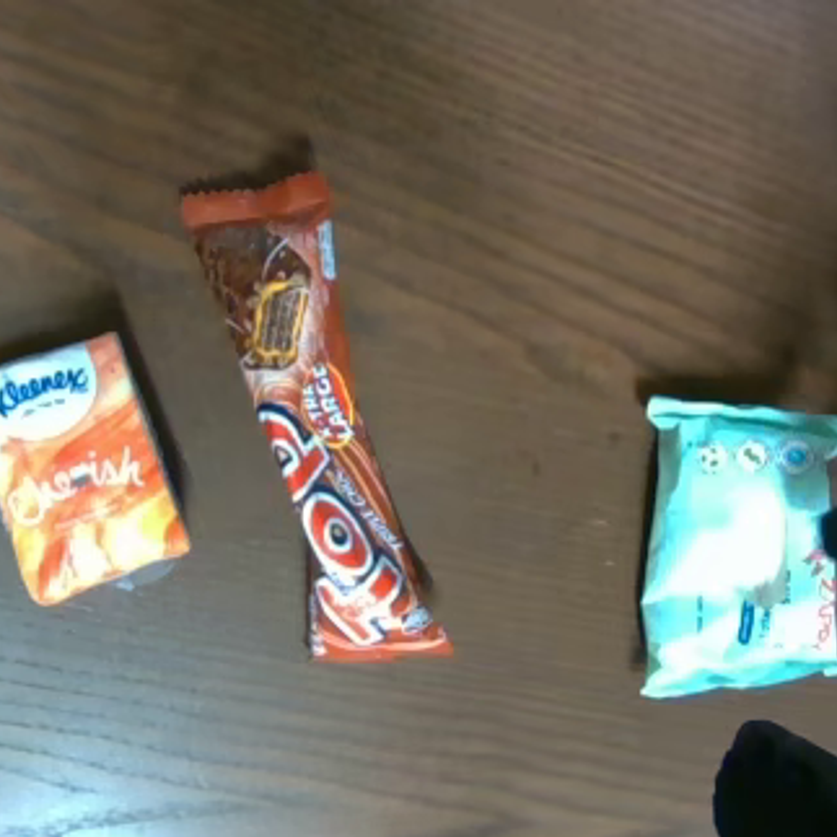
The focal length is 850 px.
Fingers up or down in cam image for the long orange-brown snack bar at (x=260, y=229) = up
sideways offset of the long orange-brown snack bar at (x=260, y=229) from fingertips = left by 18 mm
gap fingertips the packet at (x=742, y=573) = 293 mm
tool tip to the long orange-brown snack bar at (x=260, y=229) along axis = 214 mm
tool tip to the small orange tissue pack along axis = 167 mm
left or right the small orange tissue pack = left
